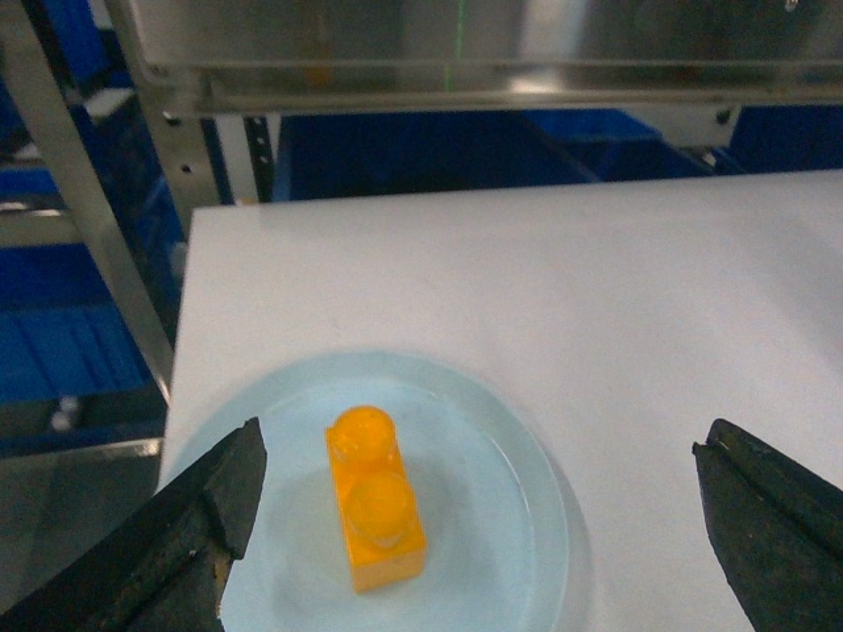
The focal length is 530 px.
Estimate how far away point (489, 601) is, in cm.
22.7
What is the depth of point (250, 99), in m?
0.360
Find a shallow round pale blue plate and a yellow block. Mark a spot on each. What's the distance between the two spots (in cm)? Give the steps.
Shallow round pale blue plate: pixel (478, 470), depth: about 26.8 cm
Yellow block: pixel (376, 499), depth: about 19.6 cm
Offset across the image: about 4.5 cm
Depth offset = 26.8 - 19.6 = 7.2 cm
Total distance = sqrt(offset across the image^2 + depth offset^2) = sqrt(4.5^2 + 7.2^2) = 8.5 cm
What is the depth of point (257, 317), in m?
0.333
